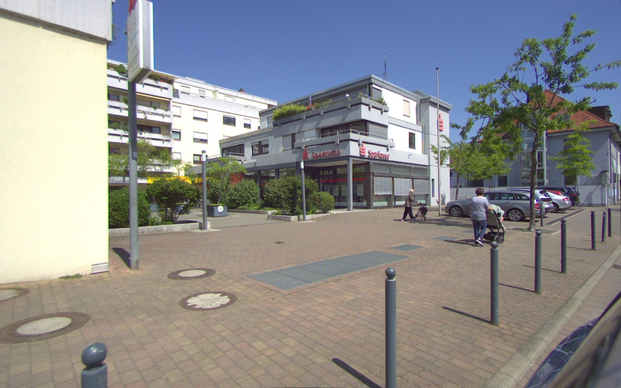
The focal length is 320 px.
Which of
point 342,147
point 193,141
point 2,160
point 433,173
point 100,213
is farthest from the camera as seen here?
point 193,141

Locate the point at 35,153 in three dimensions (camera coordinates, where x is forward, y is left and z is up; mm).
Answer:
(4955, 4174, 553)

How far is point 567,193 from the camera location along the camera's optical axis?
22807 mm

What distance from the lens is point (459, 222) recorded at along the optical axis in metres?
14.4

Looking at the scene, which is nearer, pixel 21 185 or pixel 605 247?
pixel 21 185

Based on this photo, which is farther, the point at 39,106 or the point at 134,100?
the point at 134,100

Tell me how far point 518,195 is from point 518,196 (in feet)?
0.32

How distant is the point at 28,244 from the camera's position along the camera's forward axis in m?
4.86

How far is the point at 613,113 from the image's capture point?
36407 mm

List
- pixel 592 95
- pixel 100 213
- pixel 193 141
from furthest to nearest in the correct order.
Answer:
1. pixel 193 141
2. pixel 592 95
3. pixel 100 213

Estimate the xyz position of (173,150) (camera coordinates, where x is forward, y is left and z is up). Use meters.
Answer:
(37.93, 15.73, 4.50)

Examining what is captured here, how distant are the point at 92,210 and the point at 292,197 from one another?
1216cm

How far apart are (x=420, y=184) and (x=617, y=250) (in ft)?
62.7

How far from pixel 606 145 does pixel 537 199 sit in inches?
937

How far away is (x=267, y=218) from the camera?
17.8 m

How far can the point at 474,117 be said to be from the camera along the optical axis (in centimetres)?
1266

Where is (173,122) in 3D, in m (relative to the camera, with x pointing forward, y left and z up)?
(38.00, 15.75, 7.78)

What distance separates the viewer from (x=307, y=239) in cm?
948

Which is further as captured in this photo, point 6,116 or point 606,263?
point 606,263

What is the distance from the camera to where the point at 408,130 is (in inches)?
1063

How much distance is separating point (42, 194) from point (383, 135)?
21.2m

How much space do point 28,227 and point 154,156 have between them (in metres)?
32.6

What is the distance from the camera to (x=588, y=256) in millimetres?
7444
